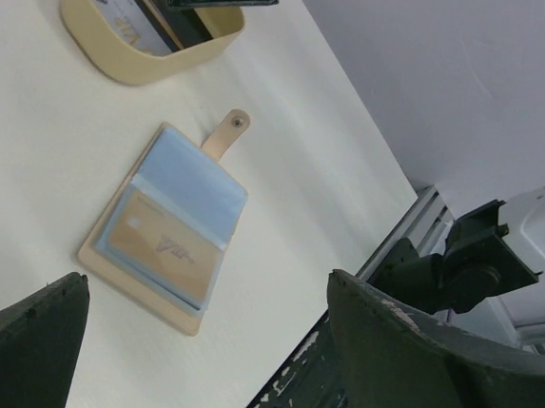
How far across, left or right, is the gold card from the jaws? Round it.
4 cm left

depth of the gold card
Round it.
30 cm

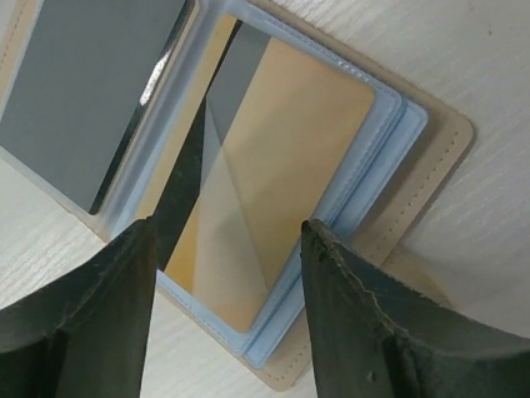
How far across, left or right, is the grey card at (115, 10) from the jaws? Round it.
4 cm left

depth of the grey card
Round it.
18 cm

